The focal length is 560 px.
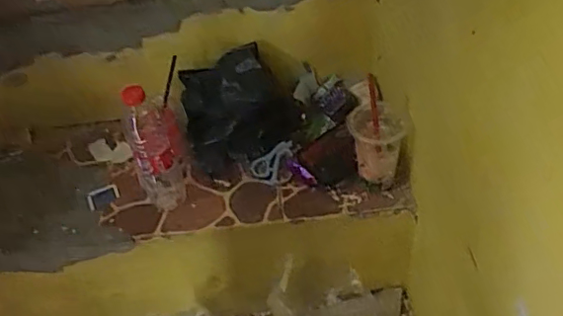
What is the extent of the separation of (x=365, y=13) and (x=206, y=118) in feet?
1.201

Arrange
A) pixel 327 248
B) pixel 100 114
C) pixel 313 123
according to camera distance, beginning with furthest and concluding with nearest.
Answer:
pixel 100 114, pixel 313 123, pixel 327 248

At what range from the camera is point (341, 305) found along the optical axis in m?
1.007

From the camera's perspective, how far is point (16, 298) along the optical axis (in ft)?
3.562

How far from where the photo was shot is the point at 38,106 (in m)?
1.200

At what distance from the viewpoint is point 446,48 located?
112.9cm

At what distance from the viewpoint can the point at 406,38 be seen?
1.110 meters

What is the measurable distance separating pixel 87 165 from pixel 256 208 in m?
0.387

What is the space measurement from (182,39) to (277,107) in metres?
0.247

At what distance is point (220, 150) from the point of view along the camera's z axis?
1034 mm

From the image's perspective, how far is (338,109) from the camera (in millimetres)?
1105

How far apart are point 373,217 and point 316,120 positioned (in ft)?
0.801

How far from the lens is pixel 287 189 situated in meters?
0.965

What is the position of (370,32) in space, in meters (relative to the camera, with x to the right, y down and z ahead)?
(0.179, -0.252, 1.119)

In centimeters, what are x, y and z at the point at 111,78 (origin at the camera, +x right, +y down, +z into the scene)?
(-34.5, -16.1, 113.2)

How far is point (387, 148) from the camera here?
86.7 cm

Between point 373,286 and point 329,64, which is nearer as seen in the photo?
point 373,286

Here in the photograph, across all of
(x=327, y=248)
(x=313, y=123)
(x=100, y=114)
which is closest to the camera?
(x=327, y=248)

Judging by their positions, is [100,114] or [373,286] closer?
[373,286]

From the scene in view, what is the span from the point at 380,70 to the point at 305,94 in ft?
0.544

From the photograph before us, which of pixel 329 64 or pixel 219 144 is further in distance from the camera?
pixel 329 64

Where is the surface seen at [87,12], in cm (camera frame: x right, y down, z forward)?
(-40.8, -30.6, 117.7)

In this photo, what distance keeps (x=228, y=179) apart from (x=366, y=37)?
414 mm
